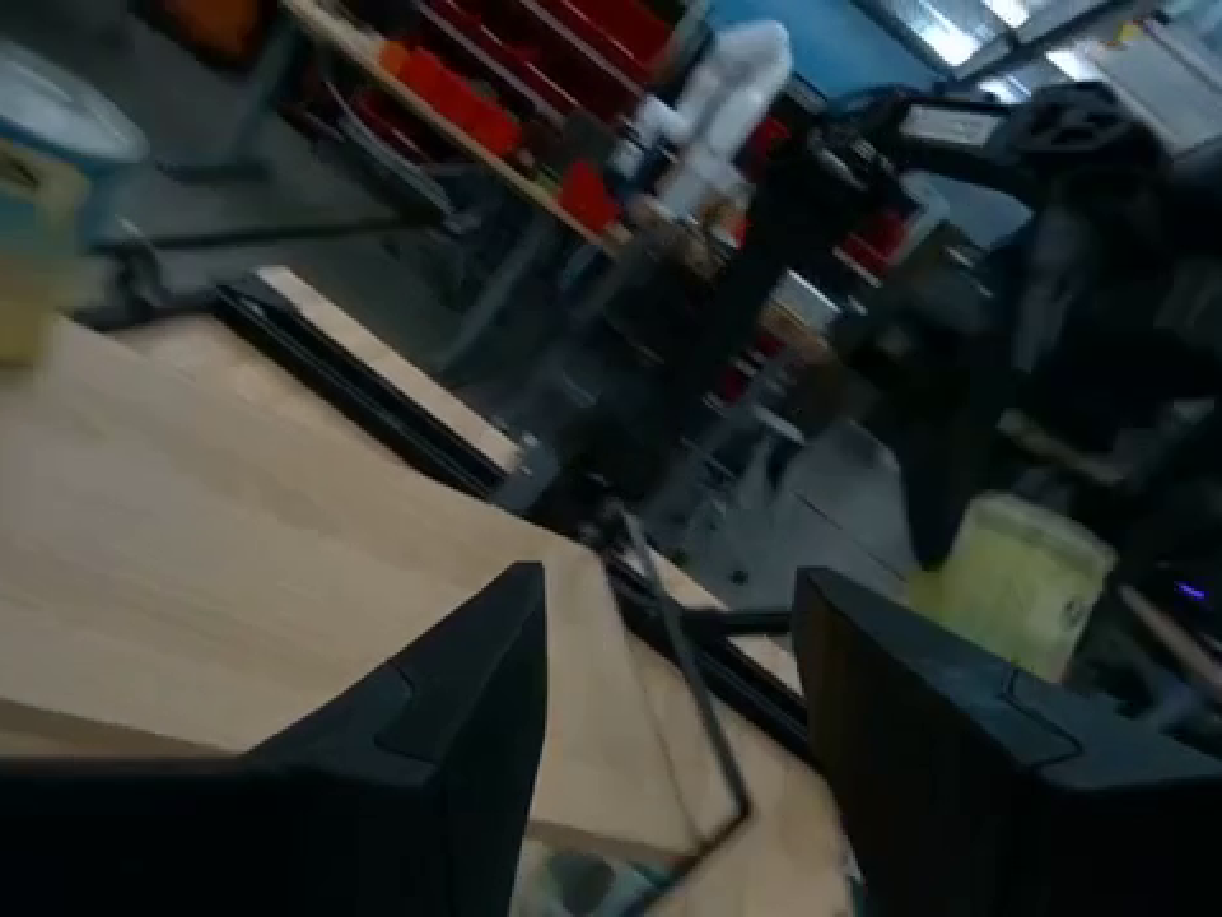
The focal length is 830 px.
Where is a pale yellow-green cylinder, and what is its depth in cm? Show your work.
Pixel: (1009, 574)
Edges: (955, 545), (1087, 617)
Span in the image = √((1087 − 955)² + (617 − 545)²) = 150 px
Real span ≈ 5.6 cm
Distance = focal length × real span ÷ span in the image = 830 × 5.6 ÷ 150 = 31.0 cm
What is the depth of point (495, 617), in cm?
8.6
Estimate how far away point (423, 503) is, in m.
0.423
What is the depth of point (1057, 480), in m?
0.352
